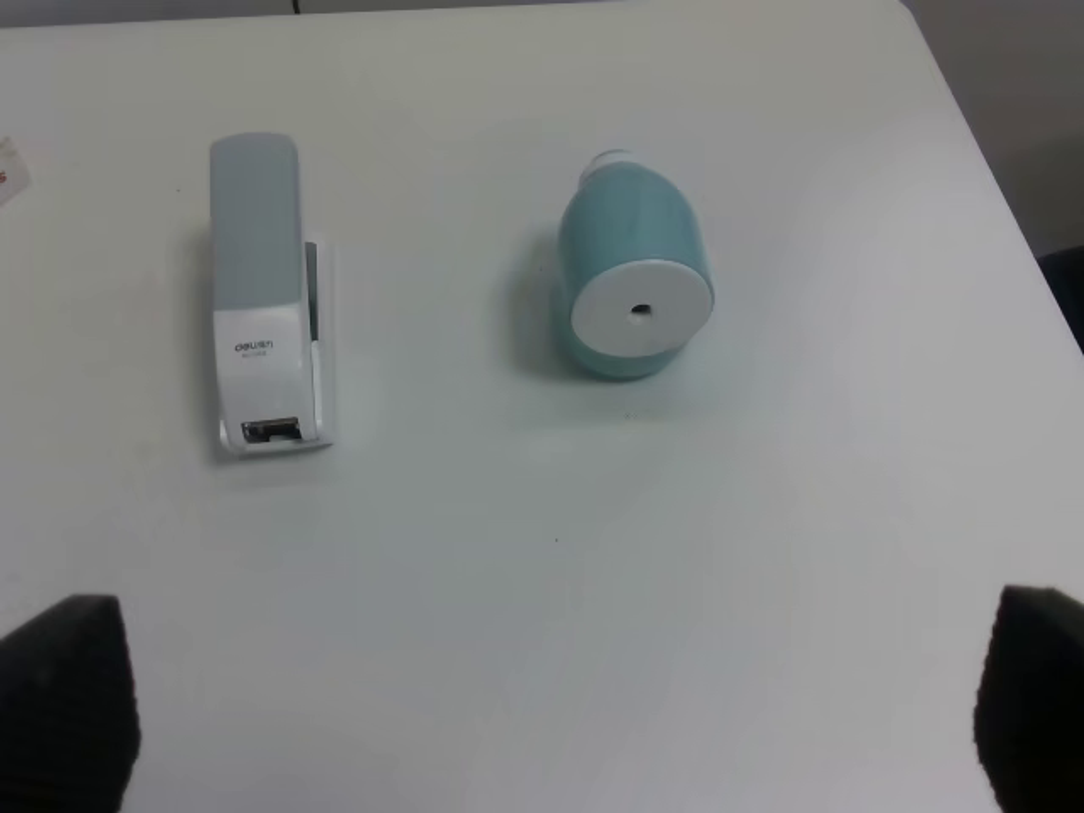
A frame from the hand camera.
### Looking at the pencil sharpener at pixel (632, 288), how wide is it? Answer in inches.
Approximately 2.6 in.

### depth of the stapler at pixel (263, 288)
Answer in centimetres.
I'd say 42.0 cm.

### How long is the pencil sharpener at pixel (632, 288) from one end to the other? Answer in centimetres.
I make the pencil sharpener at pixel (632, 288) about 10.0 cm.

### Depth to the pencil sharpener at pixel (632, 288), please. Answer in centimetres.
40.9 cm.

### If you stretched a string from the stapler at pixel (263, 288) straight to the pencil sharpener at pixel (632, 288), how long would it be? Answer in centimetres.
15.1 cm or so.

